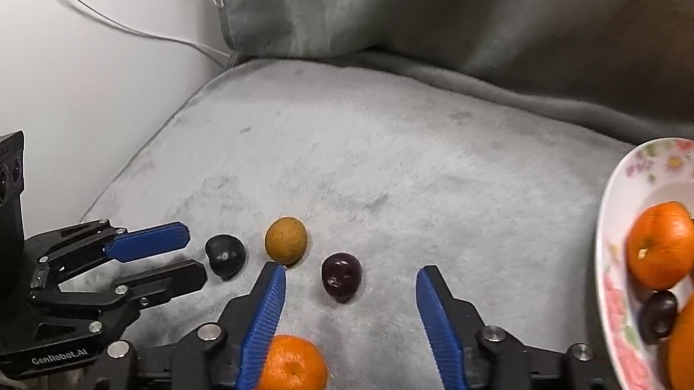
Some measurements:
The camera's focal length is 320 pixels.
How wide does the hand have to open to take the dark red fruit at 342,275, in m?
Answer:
0.020m
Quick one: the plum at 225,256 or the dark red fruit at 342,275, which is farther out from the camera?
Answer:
The plum
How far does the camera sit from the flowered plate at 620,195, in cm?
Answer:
11.8cm
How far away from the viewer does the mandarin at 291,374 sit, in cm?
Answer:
11.9cm
